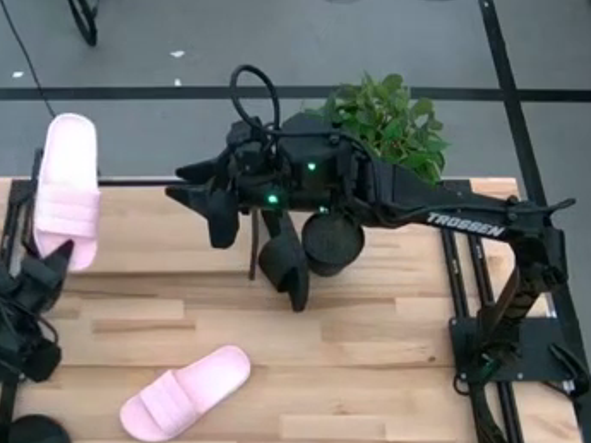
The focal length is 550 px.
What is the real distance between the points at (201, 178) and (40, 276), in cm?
26.1
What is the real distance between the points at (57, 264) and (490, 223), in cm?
60.7
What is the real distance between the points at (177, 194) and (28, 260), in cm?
24.3
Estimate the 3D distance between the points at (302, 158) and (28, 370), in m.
0.458
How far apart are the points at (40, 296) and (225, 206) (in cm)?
36.9
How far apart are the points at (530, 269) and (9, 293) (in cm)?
70.3
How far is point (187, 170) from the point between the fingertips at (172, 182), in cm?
2.7
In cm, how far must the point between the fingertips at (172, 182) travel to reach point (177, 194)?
3.3
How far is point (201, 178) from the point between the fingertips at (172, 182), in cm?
4.0
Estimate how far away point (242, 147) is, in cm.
59.6
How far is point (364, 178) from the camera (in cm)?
62.6
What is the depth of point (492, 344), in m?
0.917
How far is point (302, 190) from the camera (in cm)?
63.3
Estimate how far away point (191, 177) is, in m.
0.712
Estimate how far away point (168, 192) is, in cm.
67.6
